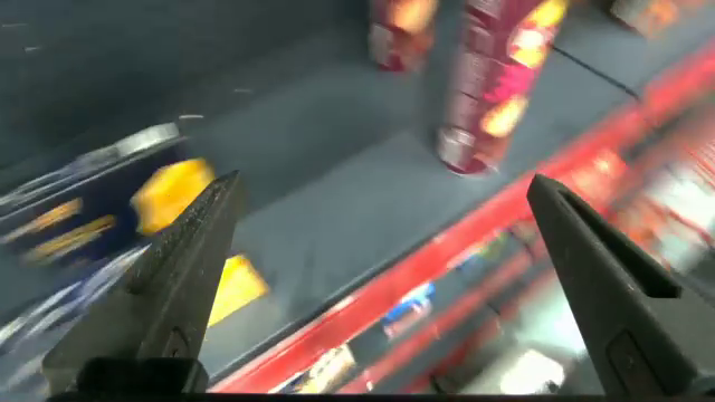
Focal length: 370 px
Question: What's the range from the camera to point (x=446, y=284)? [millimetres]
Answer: 748 millimetres from the camera.

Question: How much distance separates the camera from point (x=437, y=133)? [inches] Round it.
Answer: Point (x=437, y=133) sits about 16 inches away.

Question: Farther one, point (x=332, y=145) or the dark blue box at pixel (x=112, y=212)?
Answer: point (x=332, y=145)

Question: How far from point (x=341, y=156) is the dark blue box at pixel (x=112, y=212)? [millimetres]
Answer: Estimated: 221 millimetres.

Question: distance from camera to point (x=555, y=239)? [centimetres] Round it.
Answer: Close to 11 centimetres.

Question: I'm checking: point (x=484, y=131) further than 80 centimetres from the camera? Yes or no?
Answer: No

